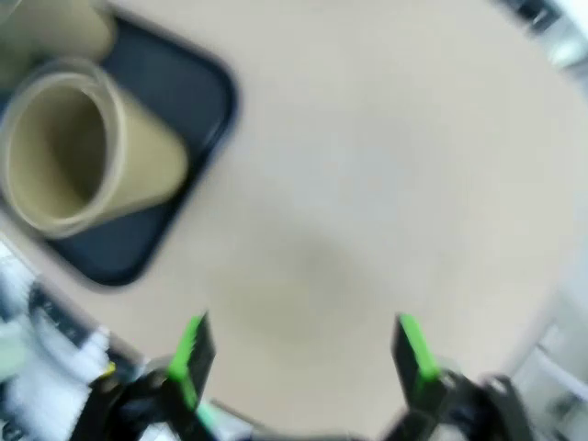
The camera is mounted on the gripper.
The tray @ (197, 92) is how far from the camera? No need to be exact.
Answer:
28 centimeters
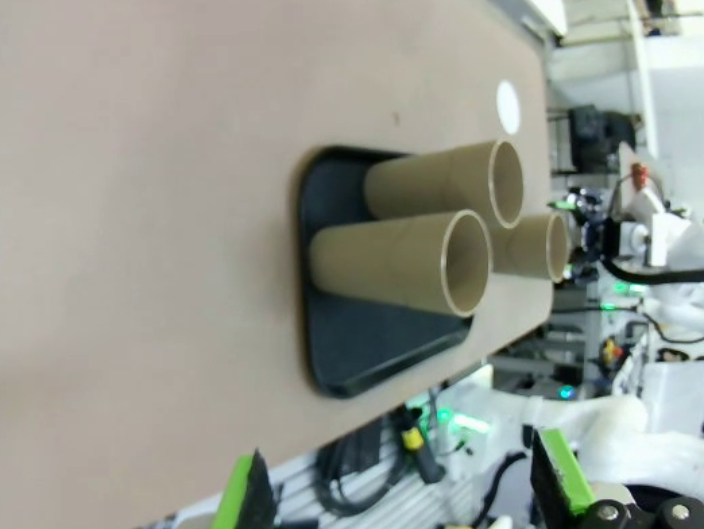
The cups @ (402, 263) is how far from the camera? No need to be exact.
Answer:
39 centimeters
